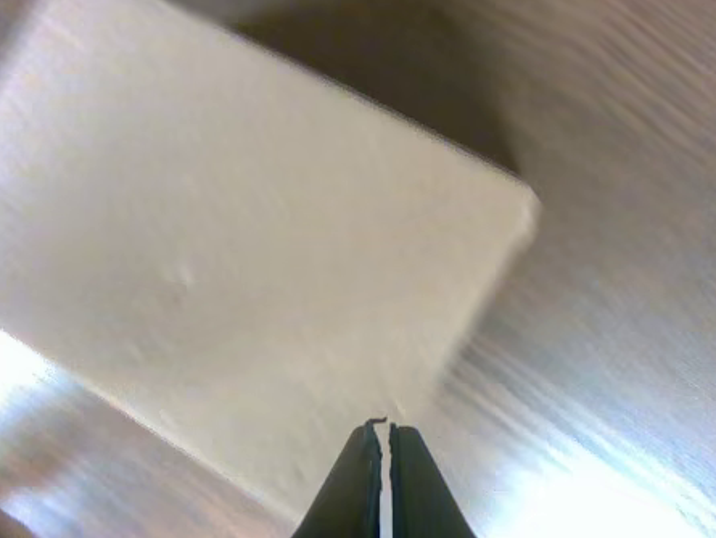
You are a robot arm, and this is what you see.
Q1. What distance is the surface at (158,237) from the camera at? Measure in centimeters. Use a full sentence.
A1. The range from the camera to the surface at (158,237) is 19.1cm.

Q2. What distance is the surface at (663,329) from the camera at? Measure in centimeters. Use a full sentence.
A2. The range from the camera to the surface at (663,329) is 25.4cm.

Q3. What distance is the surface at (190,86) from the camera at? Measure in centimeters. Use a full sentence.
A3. The range from the camera to the surface at (190,86) is 19.5cm.

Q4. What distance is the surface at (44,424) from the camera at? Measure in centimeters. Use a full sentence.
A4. The range from the camera to the surface at (44,424) is 37.7cm.

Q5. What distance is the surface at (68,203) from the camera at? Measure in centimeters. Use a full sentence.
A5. The range from the camera to the surface at (68,203) is 19.5cm.

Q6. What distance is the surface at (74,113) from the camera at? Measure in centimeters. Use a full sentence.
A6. The range from the camera to the surface at (74,113) is 19.9cm.

